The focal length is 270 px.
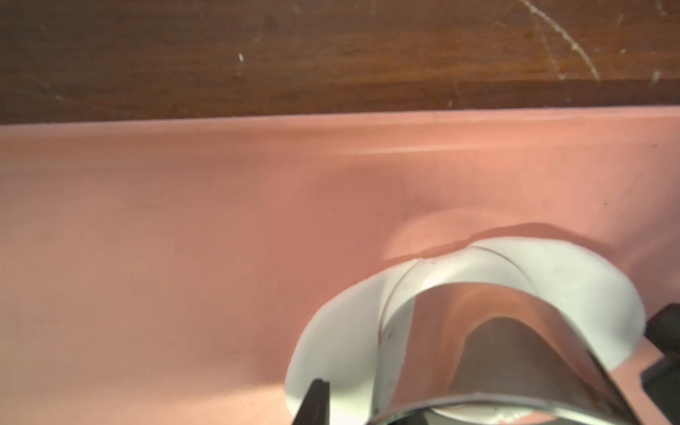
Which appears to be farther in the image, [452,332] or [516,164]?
[516,164]

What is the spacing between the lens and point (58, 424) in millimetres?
96

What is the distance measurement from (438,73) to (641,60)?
0.261 ft

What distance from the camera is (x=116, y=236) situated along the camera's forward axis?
90 millimetres

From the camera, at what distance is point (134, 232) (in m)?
0.09

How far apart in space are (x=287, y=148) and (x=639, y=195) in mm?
140

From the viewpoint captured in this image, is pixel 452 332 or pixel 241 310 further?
pixel 241 310

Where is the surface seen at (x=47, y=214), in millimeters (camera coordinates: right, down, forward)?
(-90, 1, 86)

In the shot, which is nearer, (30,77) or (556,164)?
(30,77)

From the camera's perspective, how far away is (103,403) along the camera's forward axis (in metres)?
0.10

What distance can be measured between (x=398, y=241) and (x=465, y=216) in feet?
0.09

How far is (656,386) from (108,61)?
0.20m

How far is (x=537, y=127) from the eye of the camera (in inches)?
3.91

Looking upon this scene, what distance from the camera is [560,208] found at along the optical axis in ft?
0.35

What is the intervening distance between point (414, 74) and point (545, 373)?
0.09 meters

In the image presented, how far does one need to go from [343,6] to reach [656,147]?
0.425ft

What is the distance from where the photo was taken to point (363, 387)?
98mm

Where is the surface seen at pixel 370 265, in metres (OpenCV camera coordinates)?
(0.011, 0.019, 0.100)

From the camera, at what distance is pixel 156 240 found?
0.09 m

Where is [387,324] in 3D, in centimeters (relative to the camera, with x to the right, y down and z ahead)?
(1.7, 3.7, 9.5)

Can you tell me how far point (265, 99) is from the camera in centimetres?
9.0
